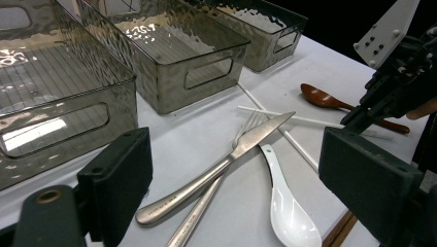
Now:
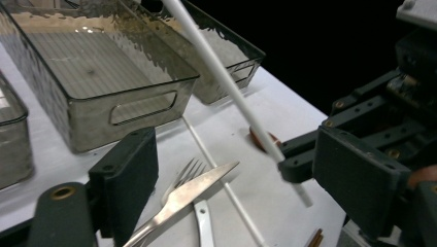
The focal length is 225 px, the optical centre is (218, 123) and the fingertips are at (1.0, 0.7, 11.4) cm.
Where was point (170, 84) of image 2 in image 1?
[227, 50]
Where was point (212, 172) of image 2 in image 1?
[273, 120]
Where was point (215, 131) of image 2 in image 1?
[269, 93]
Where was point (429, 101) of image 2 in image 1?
out of view
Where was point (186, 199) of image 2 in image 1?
[253, 141]
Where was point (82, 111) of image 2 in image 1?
[166, 76]
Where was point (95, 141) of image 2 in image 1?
[175, 104]
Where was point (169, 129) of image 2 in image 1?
[228, 94]
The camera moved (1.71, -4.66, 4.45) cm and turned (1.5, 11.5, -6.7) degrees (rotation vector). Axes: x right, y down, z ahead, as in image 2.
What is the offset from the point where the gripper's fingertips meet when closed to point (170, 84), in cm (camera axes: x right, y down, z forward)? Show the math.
In image 1: (227, 50)
Lens distortion: small
With the camera's turn undone = (227, 50) rotated by (-1.5, -11.5, 6.7) degrees = (190, 55)
Parallax in y = 55 - 84 = -29 px
Pixels from centre = 55 - 123 = -68 px
Depth = (focal length * move down - pixels from centre * move ahead) / parallax = (225 * (-4.66) - (-68) * 4.45) / (-29) = (-1048.5 - (-302.6)) / (-29) = -745.9 / (-29) = 25.7 cm
Right of the camera = (x - centre x) * depth / focal length = (170 - 218) * 25.7 / 225 = -5.5 cm
Down from the camera = (y - centre y) * depth / focal length = (84 - 123) * 25.7 / 225 = -4.5 cm
Offset = (right, down, depth) - fingertips = (-5.5, -4.5, 25.7) - (1.0, 0.7, 11.4) = (-6.5, -5.2, 14.3) cm
Between the fingers? no
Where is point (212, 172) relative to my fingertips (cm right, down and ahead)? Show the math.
In image 1: (273, 120)
Lens distortion: small
With the camera's turn undone = (273, 120) rotated by (-1.5, -11.5, 6.7) degrees = (227, 130)
Parallax in y = 130 - 172 = -42 px
Pixels from centre = 130 - 123 = 7 px
Depth = (focal length * move down - pixels from centre * move ahead) / parallax = (225 * (-4.66) - 7 * 4.45) / (-42) = (-1048.5 - 31.15) / (-42) = -1079.65 / (-42) = 25.7 cm
Right of the camera = (x - centre x) * depth / focal length = (212 - 218) * 25.7 / 225 = -0.7 cm
Down from the camera = (y - centre y) * depth / focal length = (172 - 123) * 25.7 / 225 = 5.6 cm
Offset = (right, down, depth) - fingertips = (-0.7, 5.6, 25.7) - (1.0, 0.7, 11.4) = (-1.7, 4.9, 14.3) cm
Between the fingers? no
